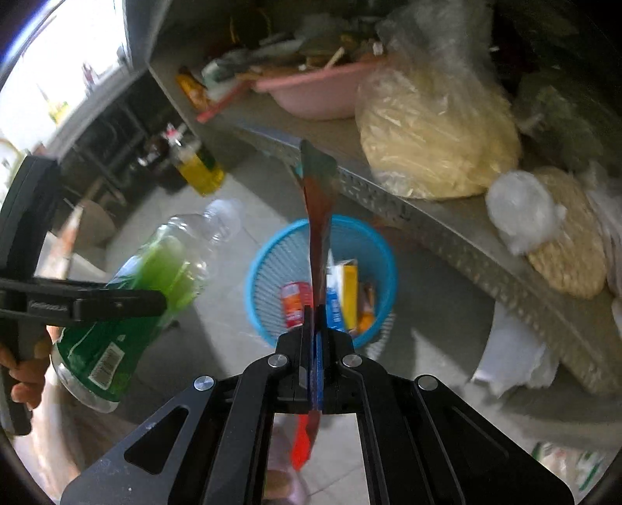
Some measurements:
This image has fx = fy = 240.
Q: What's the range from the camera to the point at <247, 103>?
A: 20.3 inches
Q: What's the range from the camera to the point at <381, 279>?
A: 15.7 inches
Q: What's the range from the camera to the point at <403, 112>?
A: 7.7 inches
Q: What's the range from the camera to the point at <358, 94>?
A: 9.7 inches
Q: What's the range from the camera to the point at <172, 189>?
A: 42.1 inches
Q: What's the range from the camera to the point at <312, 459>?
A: 15.7 inches
